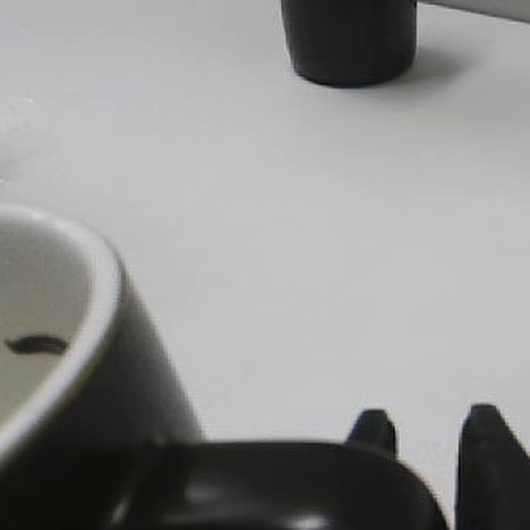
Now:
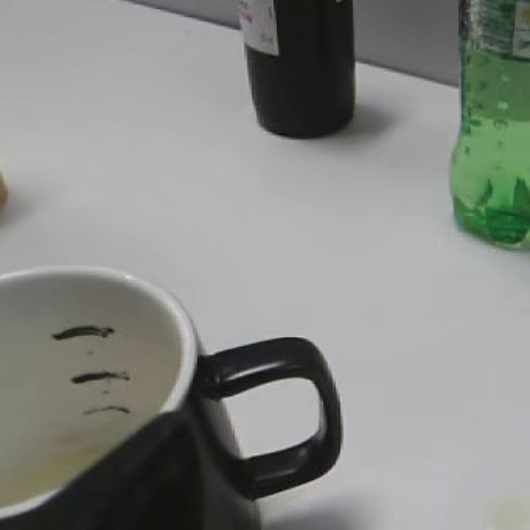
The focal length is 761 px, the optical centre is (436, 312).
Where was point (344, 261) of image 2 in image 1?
[407, 239]
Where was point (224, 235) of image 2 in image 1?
[244, 204]
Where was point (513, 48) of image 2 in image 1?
out of view
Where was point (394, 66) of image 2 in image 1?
[465, 5]
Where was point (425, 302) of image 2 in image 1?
[525, 294]
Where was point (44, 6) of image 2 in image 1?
out of view
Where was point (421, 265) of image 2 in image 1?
[517, 243]
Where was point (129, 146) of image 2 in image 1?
[131, 98]
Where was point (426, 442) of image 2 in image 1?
out of view
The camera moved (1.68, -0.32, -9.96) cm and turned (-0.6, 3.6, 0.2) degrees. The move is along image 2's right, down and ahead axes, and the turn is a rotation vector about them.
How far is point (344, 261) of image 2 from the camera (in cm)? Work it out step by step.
In image 1: (407, 239)
Lens distortion: small
Corrected for the turn = (407, 239) rotated by (0.6, -3.6, -0.2) degrees = (359, 231)
Disparity in y = 231 - 261 = -30 px
Pixels from centre = 231 - 312 = -81 px
Depth = (focal length · move down - pixels from centre · move ahead) / disparity = (761 · (-0.32) - (-81) · (-9.96)) / (-30) = (-243.52 - 806.76) / (-30) = -1050.28 / (-30) = 35.0 cm
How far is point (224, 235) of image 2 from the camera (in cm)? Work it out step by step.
In image 1: (244, 204)
Lens distortion: small
Corrected for the turn = (244, 204) rotated by (0.6, -3.6, -0.2) degrees = (192, 195)
Disparity in y = 195 - 235 = -40 px
Pixels from centre = 195 - 312 = -117 px
Depth = (focal length · move down - pixels from centre · move ahead) / disparity = (761 · (-0.32) - (-117) · (-9.96)) / (-40) = (-243.52 - 1165.32) / (-40) = -1408.84 / (-40) = 35.2 cm
